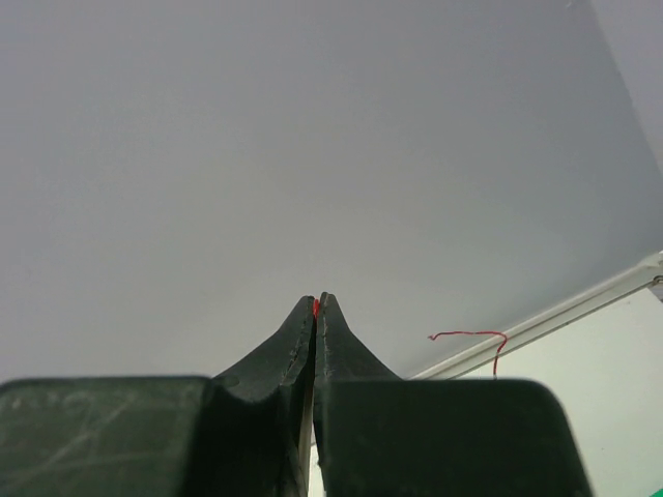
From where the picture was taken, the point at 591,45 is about 37.1 centimeters away.
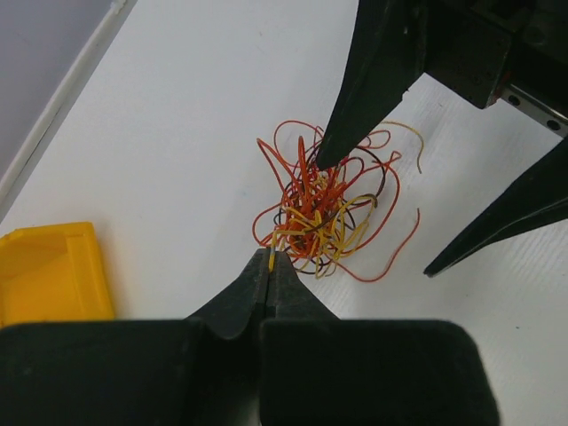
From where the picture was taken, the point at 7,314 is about 42.7 centimeters away.
